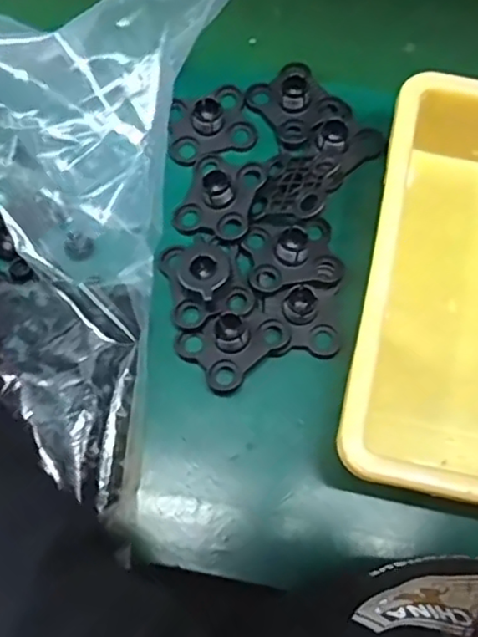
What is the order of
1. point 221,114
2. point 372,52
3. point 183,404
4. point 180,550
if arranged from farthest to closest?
1. point 372,52
2. point 221,114
3. point 183,404
4. point 180,550

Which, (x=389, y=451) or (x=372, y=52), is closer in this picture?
(x=389, y=451)

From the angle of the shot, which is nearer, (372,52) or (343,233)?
(343,233)

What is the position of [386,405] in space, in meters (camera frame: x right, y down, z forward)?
(0.087, 0.051, 0.379)

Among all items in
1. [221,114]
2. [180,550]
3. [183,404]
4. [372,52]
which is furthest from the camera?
[372,52]

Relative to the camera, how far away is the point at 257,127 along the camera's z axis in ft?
1.485

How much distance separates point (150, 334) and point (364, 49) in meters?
0.275

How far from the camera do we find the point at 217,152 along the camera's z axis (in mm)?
443

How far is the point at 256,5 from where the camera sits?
0.493 meters

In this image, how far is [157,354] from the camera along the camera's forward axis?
397 mm

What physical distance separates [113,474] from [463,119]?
1.001 feet

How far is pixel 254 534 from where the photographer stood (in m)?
0.370

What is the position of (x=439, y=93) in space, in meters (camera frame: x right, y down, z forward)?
(0.120, -0.134, 0.392)

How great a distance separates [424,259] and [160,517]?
23.0 centimetres

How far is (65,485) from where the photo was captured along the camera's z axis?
1.153ft

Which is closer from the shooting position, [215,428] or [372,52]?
[215,428]

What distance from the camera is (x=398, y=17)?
502 mm

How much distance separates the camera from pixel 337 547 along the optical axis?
1.234ft

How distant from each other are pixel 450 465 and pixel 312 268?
0.144 meters

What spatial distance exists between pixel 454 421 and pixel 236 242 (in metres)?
0.173

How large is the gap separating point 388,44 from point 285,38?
78 millimetres

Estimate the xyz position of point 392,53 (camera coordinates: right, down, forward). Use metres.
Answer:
(0.114, -0.198, 0.491)

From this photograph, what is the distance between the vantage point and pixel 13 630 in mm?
167
